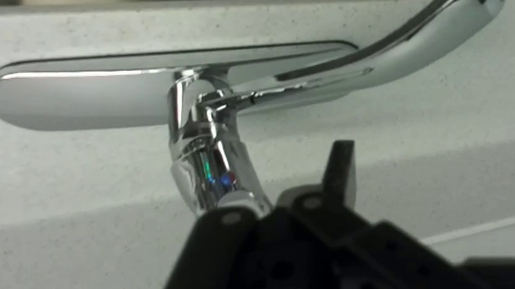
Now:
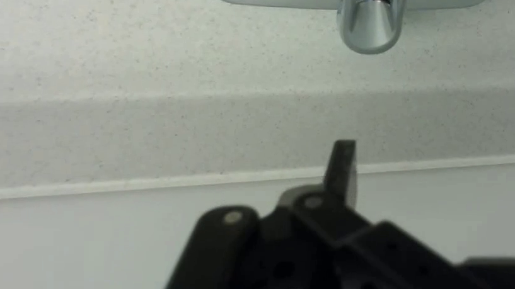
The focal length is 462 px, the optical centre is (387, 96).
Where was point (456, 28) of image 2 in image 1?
[328, 116]
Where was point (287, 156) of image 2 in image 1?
[139, 288]
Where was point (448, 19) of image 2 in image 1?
[317, 109]
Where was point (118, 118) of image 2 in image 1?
out of view
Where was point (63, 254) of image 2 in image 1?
out of view
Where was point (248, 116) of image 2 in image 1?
[92, 239]
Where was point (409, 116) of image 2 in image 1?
hidden
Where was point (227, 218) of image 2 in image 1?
on the gripper
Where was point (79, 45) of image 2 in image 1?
out of view
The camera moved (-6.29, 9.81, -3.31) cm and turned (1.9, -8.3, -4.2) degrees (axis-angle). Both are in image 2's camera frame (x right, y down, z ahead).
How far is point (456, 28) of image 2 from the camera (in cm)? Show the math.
Match in image 1: (328, 116)
Lens distortion: small
Without the rotation = (328, 116) rotated by (-1.9, 8.3, 4.2) degrees = (393, 129)
Shift in y = 129 − 28 = 101 px
Pixels from centre = 129 − 96 = 33 px
Depth = (focal length × move down − pixels from centre × move ahead) ÷ shift = (462 × 9.81 − 33 × (-3.31)) ÷ 101 = (4532.22 − (-109.23)) ÷ 101 = 4641.45 ÷ 101 = 46.0 cm
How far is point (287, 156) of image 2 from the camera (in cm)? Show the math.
Match in image 1: (139, 288)
Lens distortion: small
Without the rotation = (139, 288) rotated by (-1.9, 8.3, 4.2) degrees = (204, 277)
Shift in y = 277 − 156 = 121 px
Pixels from centre = 277 − 96 = 181 px
Depth = (focal length × move down − pixels from centre × move ahead) ÷ shift = (462 × 9.81 − 181 × (-3.31)) ÷ 121 = (4532.22 − (-599.11)) ÷ 121 = 5131.33 ÷ 121 = 42.4 cm
